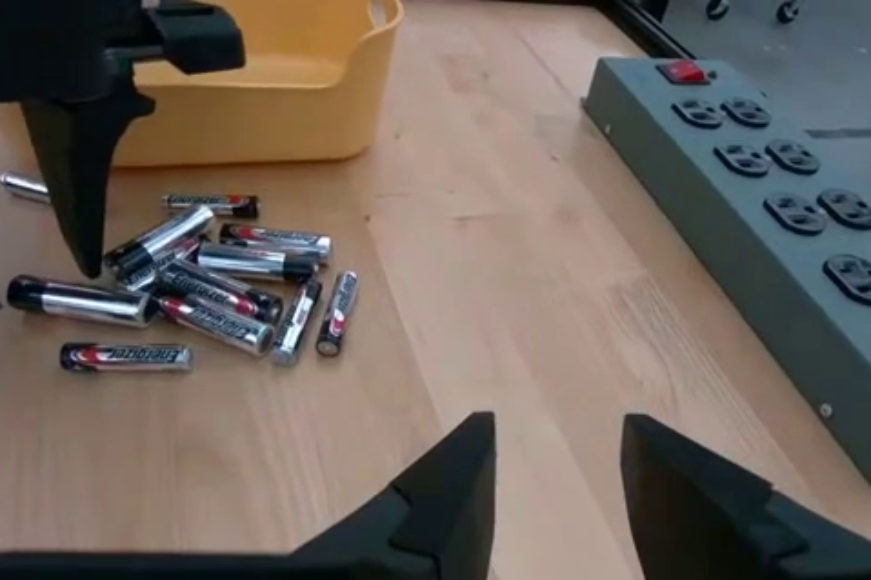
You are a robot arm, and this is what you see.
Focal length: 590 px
(1) How much farther forward along the gripper's axis is the small battery at <330, 342> than the fingertips? Reply in plain English.
Solution: The remaining forward travel before the fingers are even with the small battery at <330, 342> is 12.6 cm.
(2) How much farther forward along the gripper's axis is the slim dark battery at <230, 206> than the fingertips? Reply in plain English.
Solution: The remaining forward travel before the fingers are even with the slim dark battery at <230, 206> is 19.0 cm.
(3) Work out how much the end effector should move sideways and vertically to point at the slim dark battery at <230, 206>. Reply in plain English.
Solution: Aiming the tool tip at the slim dark battery at <230, 206> without moving forward requires 14.4 cm to the left and 1.3 cm up.
(4) How far sideways must you move the gripper to be aligned with the small battery at <330, 342>? Reply in plain English.
Solution: To be in line with the small battery at <330, 342>, the fingertips should slide 8.2 cm to the left.
